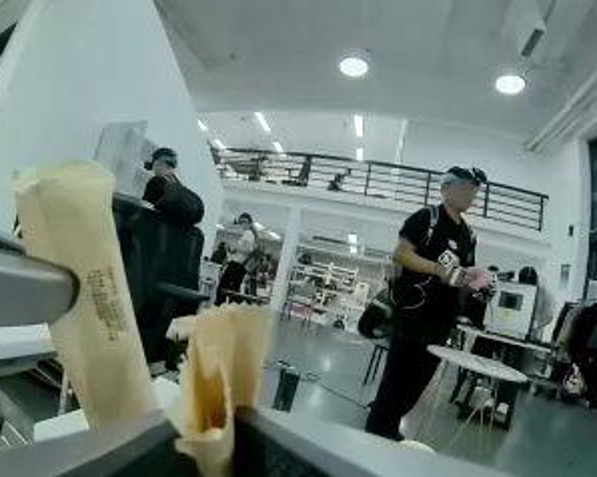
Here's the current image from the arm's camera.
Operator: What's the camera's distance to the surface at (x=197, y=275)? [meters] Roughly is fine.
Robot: About 1.48 meters.
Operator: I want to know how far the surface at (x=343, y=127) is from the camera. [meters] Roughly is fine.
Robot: About 6.18 meters.
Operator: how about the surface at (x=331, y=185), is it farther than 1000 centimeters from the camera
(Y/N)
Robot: N.
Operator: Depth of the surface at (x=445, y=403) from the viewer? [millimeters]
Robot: About 2378 millimeters.
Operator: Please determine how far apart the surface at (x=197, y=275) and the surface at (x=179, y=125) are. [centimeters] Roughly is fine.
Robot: About 234 centimeters.
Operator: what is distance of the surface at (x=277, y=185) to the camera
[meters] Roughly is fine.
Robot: About 5.55 meters.
